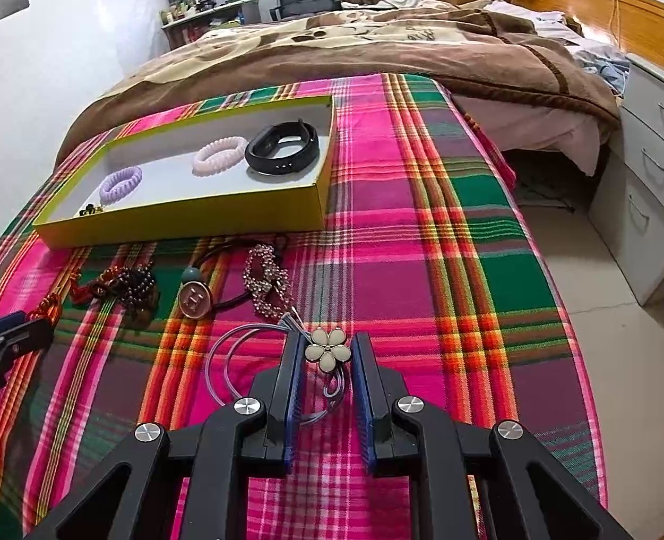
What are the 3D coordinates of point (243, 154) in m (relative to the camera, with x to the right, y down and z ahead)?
(-0.077, -0.100, 0.265)

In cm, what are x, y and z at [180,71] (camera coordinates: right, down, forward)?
(-44.7, -58.4, 76.0)

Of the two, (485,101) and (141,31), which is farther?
(141,31)

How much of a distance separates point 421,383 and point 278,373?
0.067m

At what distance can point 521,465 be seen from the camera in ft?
0.164

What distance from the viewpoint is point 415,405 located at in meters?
0.075

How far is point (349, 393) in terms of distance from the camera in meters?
0.130

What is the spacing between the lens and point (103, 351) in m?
0.155

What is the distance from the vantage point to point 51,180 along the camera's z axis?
348 millimetres

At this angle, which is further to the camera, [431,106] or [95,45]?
[95,45]

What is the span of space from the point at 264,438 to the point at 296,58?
879mm

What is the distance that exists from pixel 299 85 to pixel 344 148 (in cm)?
21.4

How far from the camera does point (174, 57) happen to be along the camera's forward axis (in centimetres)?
92.5

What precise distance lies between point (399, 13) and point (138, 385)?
58.63 inches

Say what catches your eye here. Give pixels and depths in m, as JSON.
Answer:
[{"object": "flower pendant", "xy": [326, 349], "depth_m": 0.119}]

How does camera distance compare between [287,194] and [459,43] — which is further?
[459,43]

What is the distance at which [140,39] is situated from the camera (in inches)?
64.71

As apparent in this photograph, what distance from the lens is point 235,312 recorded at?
0.164 m
